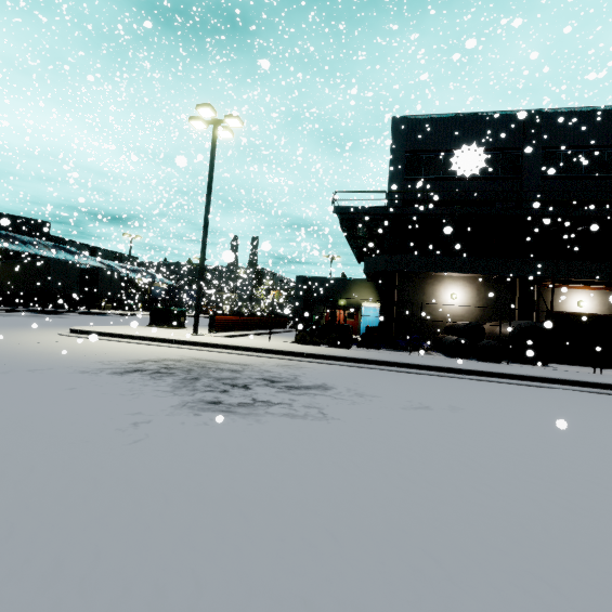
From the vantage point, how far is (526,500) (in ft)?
10.1

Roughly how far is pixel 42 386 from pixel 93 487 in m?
4.01

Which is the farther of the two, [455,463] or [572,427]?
[572,427]

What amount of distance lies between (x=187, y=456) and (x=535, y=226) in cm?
2331

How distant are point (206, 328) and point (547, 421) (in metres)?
18.4

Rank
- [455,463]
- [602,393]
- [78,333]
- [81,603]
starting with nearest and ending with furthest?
[81,603] → [455,463] → [602,393] → [78,333]

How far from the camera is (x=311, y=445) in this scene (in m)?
4.00

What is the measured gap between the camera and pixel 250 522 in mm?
2495

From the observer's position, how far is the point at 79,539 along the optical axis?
2182 millimetres

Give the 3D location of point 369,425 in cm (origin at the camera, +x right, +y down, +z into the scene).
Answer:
(92, 170, 498)

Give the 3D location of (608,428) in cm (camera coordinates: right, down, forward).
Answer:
(511, 206, 581)

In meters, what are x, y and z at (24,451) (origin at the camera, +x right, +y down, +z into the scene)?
(-2.63, 1.36, 3.35)

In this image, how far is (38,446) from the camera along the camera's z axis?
137 inches

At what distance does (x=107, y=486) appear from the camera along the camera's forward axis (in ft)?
9.30

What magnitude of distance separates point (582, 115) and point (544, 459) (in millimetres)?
25022

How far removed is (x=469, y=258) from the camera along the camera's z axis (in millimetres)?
20047

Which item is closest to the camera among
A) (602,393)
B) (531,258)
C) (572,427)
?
(572,427)

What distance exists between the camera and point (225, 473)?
3184mm

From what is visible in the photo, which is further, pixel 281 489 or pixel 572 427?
pixel 572 427

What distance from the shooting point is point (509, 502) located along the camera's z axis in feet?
9.90

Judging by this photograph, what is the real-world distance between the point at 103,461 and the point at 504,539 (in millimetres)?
3344

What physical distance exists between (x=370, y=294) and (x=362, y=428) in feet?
86.6

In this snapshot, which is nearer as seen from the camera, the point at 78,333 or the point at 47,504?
the point at 47,504
